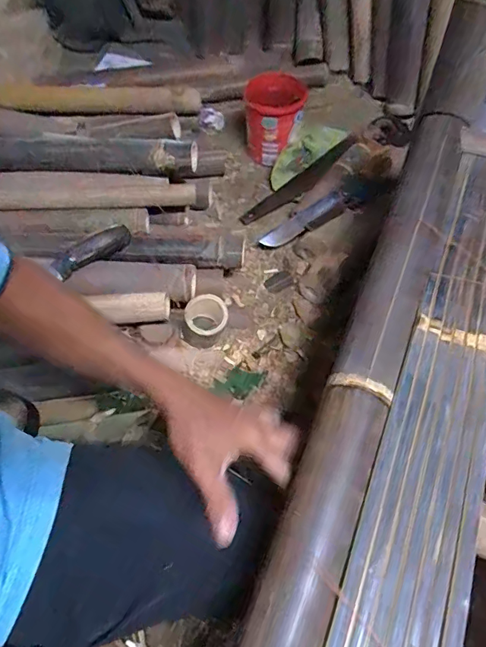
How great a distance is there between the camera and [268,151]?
1.03m

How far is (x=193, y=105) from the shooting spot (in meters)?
1.01

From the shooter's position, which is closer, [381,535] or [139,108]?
[381,535]

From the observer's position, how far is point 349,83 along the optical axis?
45.36 inches

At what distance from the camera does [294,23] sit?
1210 millimetres

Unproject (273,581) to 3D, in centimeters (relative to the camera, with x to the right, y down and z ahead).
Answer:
(2.5, 20.9, 35.6)

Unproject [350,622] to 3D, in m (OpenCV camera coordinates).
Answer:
(0.081, 0.227, 0.333)

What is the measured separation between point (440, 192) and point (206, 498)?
47.3cm

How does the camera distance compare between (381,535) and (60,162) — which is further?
(60,162)

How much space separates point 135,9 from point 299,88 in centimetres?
59.5

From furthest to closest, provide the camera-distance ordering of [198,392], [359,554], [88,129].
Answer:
[88,129] > [198,392] > [359,554]

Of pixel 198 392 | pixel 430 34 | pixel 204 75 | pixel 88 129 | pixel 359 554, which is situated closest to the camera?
pixel 359 554

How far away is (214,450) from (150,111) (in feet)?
3.03

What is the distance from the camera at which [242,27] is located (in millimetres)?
1143

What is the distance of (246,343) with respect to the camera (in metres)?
0.84

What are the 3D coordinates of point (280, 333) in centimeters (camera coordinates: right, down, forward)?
(7.3, 1.9, 84.8)

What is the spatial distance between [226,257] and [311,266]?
7.71 inches

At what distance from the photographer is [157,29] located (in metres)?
1.24

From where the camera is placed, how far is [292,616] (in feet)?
1.12

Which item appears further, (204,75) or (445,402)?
(204,75)

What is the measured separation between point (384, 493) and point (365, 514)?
0.03 meters

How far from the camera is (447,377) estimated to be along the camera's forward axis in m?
0.44

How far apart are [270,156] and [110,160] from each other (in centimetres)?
37.4
